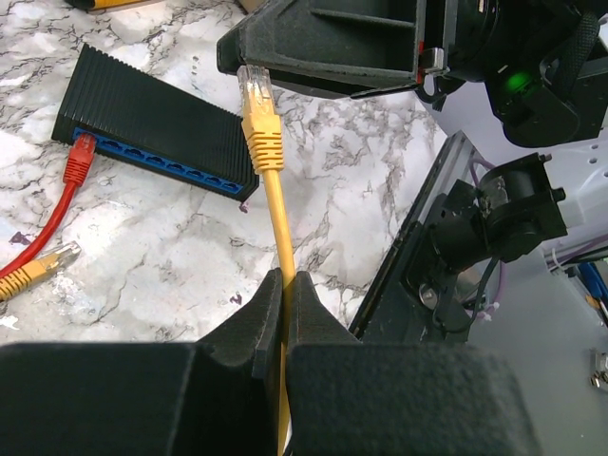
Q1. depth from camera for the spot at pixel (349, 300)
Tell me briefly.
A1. 34.5 centimetres, roughly.

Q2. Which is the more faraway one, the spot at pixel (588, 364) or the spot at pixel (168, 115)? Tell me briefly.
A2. That's the spot at pixel (588, 364).

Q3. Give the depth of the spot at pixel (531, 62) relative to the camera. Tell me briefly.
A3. Depth: 23.6 centimetres.

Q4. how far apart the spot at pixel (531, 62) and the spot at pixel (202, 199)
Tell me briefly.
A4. About 24.7 centimetres.

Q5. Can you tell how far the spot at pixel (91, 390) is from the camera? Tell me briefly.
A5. Approximately 3.1 centimetres.

